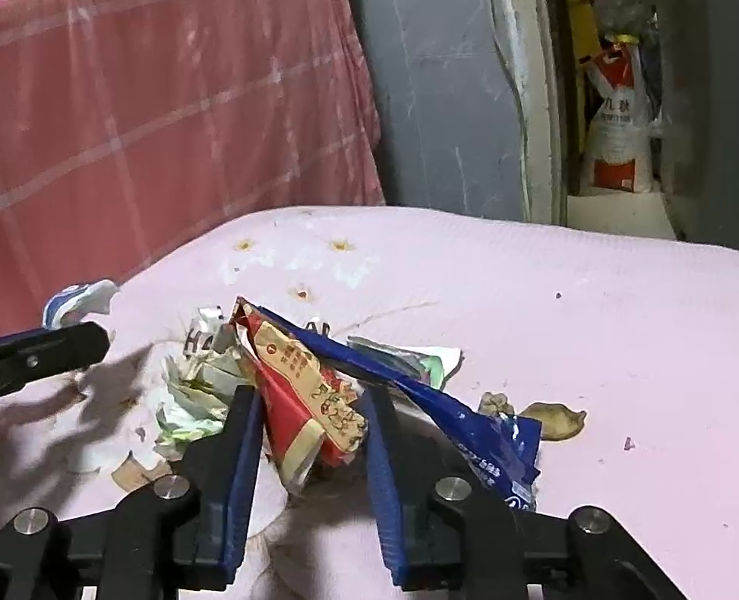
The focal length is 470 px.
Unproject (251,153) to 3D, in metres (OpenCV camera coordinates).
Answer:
(-0.115, -0.145, 0.435)

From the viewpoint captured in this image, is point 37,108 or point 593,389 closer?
point 593,389

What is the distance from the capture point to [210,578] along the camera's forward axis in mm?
63

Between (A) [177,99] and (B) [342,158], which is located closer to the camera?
(A) [177,99]

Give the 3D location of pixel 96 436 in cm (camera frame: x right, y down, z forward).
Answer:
(-12.3, 6.5, 18.1)

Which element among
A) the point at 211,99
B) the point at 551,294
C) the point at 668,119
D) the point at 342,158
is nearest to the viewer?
the point at 551,294

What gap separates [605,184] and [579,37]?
1.581ft

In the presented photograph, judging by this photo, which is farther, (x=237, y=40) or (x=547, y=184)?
(x=547, y=184)

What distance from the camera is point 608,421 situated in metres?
0.16

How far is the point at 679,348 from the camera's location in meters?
0.17

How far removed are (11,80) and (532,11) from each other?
1.954 feet

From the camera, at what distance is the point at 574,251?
25.6 centimetres

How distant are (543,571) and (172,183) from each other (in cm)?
38.4

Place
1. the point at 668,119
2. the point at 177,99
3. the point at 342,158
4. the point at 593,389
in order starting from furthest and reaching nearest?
the point at 668,119 → the point at 342,158 → the point at 177,99 → the point at 593,389

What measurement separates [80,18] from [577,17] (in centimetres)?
143.7

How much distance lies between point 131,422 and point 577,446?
0.19 meters

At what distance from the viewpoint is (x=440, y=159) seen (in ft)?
2.27

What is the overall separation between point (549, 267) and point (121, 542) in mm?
241

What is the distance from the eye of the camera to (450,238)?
0.29 meters

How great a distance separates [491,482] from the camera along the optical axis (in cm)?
12.2

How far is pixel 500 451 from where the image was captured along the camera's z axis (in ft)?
0.42

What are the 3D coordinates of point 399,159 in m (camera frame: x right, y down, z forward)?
(0.052, -0.223, 0.721)

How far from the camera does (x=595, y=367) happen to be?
0.18 metres
